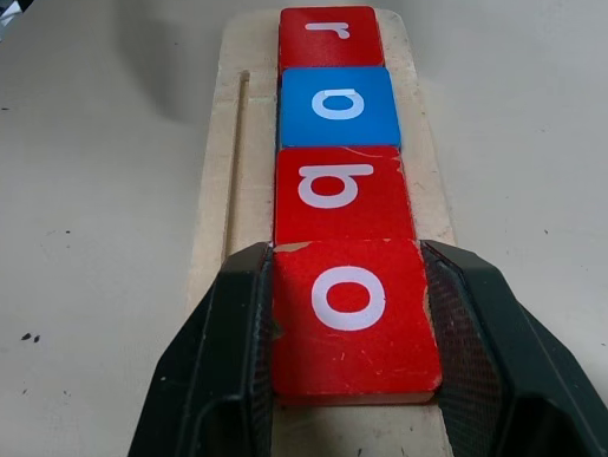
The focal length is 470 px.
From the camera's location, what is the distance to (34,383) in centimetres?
9.8

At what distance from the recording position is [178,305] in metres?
0.11

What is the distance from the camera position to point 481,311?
0.231 feet

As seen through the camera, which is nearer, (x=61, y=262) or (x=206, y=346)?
(x=206, y=346)

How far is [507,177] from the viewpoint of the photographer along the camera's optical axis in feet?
0.41

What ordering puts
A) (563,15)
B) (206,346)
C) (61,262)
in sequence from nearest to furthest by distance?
(206,346)
(61,262)
(563,15)

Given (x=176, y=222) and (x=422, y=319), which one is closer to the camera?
(x=422, y=319)

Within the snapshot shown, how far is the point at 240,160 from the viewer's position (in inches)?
4.81

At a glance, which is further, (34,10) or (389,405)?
(34,10)

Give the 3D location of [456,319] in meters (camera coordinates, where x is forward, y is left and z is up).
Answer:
(0.076, -0.024, -0.015)

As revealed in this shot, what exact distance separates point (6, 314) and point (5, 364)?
1.2 cm

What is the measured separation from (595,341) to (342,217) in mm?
61

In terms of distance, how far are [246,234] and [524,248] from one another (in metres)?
0.07

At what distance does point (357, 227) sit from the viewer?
100mm

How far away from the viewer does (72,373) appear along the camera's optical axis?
9.9 centimetres

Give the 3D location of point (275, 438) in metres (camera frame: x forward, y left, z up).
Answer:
(0.087, 0.005, -0.039)

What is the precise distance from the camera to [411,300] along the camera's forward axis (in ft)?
0.29

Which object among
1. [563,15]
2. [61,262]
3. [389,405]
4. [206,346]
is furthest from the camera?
[563,15]

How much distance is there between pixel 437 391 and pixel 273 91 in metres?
0.09

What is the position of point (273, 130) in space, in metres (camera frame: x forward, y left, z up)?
(0.126, 0.008, 0.027)

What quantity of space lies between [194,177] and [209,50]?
0.183ft

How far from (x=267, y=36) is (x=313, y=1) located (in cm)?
3.4

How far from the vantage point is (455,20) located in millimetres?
164
